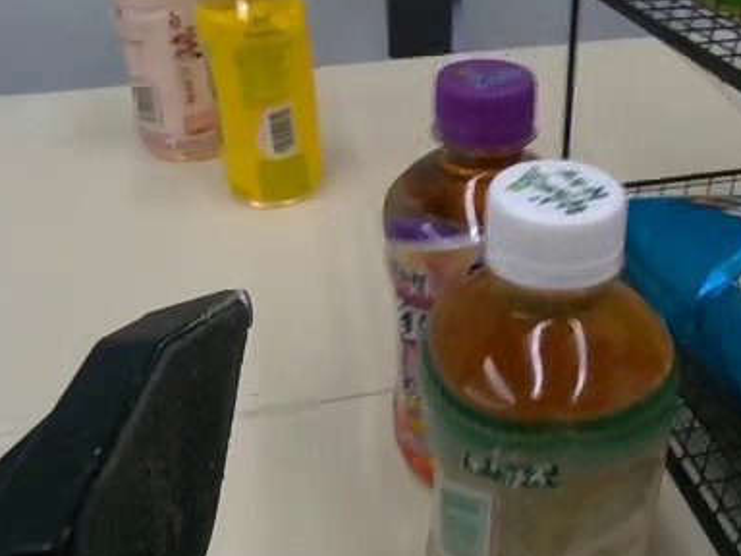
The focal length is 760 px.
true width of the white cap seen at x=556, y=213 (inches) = 1
